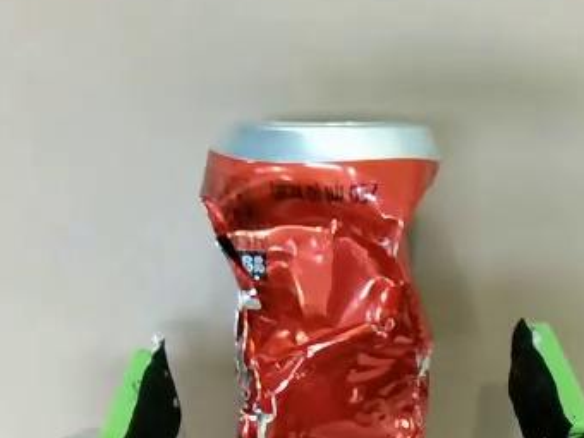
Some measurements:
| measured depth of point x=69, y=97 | 170 mm |
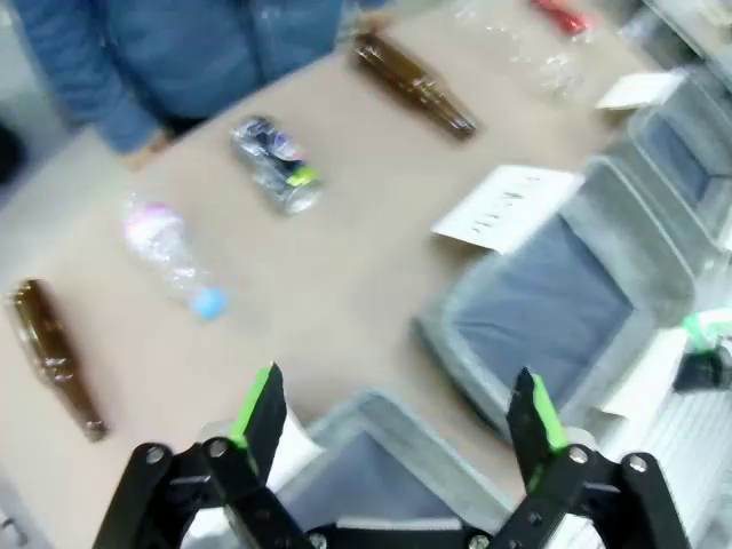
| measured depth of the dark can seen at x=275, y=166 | 419 mm |
